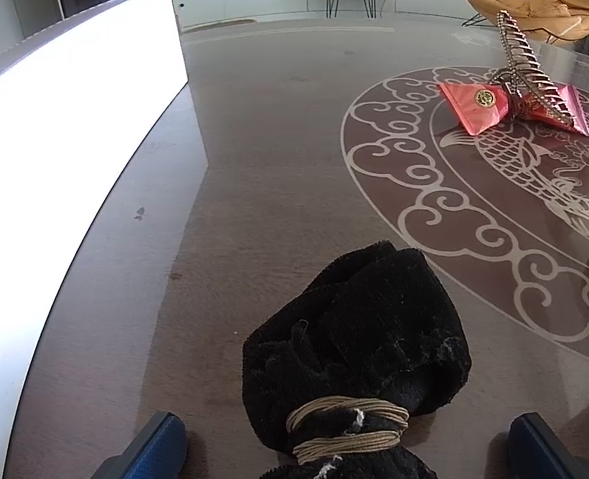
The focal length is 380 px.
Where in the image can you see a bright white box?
(12,137)

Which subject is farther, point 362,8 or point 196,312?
point 362,8

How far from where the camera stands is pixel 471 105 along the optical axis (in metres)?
0.225

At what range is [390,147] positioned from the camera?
0.216 m

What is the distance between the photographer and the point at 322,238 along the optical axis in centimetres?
16.7

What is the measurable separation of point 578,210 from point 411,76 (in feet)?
0.613

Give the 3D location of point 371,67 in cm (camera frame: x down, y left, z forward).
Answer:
(-15.6, -6.3, 31.6)

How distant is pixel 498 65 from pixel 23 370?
0.449 m

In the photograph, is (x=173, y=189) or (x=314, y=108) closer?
(x=173, y=189)

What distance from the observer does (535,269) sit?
0.469ft

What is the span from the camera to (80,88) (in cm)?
17.2

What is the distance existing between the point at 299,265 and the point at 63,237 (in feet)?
0.388

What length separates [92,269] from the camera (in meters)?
0.173

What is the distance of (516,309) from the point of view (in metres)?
0.130

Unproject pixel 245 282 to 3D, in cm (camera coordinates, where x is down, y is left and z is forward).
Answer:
(1.7, 2.0, 15.5)

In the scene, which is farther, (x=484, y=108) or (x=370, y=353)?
(x=484, y=108)

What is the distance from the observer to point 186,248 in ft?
0.567

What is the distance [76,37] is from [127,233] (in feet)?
0.372
